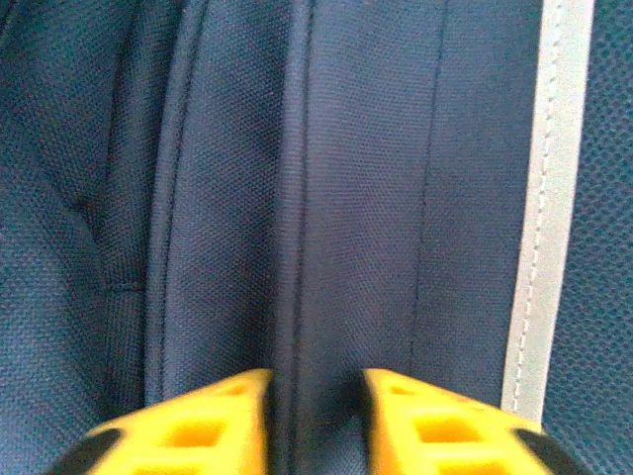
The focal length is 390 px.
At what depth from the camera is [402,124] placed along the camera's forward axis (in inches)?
3.64

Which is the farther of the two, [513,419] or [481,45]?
[481,45]

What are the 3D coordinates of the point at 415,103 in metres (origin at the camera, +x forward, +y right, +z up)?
(0.094, 0.024, 0.033)

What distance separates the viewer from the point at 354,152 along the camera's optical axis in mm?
86

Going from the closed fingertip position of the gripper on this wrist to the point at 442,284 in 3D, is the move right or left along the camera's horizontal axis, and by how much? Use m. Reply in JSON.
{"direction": "right", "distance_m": 0.032}

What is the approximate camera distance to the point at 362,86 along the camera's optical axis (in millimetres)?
86

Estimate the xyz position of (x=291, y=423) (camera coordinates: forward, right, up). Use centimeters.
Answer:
(8.2, -0.5, -3.8)

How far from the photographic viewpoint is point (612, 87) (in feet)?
0.303

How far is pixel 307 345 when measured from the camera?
0.082m

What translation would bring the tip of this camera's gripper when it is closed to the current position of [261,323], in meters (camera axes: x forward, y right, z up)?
(0.005, -0.014, 0.015)

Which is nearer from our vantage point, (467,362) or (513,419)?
(513,419)

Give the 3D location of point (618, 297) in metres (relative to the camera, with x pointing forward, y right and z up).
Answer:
(0.097, 0.076, -0.014)

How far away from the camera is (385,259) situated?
0.311 feet

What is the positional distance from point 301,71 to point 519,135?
0.058 m

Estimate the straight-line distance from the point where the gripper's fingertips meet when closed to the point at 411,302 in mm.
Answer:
31

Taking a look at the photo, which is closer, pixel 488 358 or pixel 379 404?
pixel 379 404

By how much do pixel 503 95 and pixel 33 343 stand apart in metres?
0.124

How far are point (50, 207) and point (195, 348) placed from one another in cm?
4.5

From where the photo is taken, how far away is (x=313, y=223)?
0.082m

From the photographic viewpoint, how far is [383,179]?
0.091m

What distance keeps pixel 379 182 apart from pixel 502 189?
3.4 cm

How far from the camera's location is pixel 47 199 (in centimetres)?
8.6
